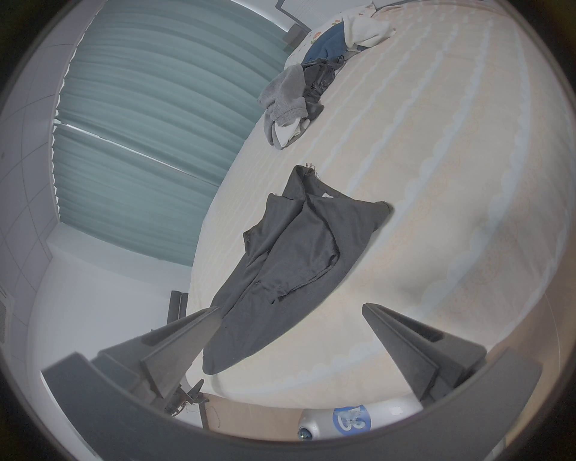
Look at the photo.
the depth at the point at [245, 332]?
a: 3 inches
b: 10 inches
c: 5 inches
b

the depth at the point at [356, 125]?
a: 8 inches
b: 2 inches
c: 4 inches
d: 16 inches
a

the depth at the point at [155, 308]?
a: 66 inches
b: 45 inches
a

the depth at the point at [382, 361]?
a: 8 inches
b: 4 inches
b

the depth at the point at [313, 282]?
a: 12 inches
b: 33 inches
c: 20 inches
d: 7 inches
d

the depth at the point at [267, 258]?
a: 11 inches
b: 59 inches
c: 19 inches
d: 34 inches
a

